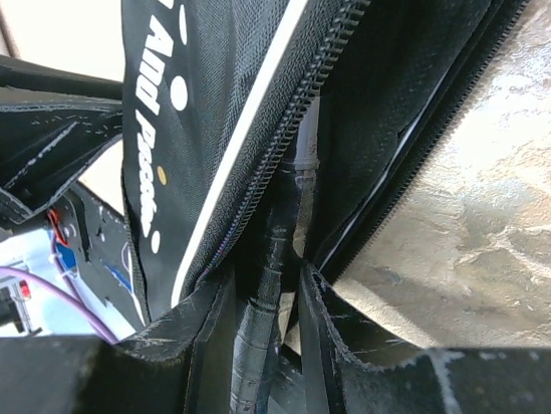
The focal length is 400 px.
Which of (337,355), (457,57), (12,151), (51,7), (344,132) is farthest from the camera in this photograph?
(51,7)

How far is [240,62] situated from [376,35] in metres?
0.042

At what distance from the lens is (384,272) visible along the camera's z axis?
0.142 meters

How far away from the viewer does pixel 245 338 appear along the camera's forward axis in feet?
0.481

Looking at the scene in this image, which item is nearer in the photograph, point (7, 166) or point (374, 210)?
point (374, 210)

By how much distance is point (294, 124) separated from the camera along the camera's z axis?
4.11 inches

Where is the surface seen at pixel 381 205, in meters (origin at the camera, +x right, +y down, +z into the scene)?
(0.036, 0.000, 0.134)

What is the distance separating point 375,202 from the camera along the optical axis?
0.135 metres

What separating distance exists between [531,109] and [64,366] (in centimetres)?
10.8

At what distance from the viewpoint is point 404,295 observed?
138mm

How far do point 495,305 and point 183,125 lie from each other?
119 millimetres

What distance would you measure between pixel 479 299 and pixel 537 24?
75mm

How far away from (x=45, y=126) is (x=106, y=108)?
0.101 ft

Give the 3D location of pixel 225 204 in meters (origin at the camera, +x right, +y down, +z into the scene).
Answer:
(-0.015, -0.001, 0.118)

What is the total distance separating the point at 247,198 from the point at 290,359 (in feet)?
0.380

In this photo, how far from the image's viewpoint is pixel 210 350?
0.077 metres

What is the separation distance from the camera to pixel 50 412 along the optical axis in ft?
0.096

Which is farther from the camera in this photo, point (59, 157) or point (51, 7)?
point (51, 7)

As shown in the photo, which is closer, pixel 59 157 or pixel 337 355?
pixel 337 355

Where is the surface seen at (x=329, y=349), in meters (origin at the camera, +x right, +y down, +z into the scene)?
(0.010, 0.026, 0.072)

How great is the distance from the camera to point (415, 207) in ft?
0.412

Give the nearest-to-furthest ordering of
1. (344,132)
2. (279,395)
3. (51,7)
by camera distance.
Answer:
(344,132)
(279,395)
(51,7)

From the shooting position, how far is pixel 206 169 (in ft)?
0.440
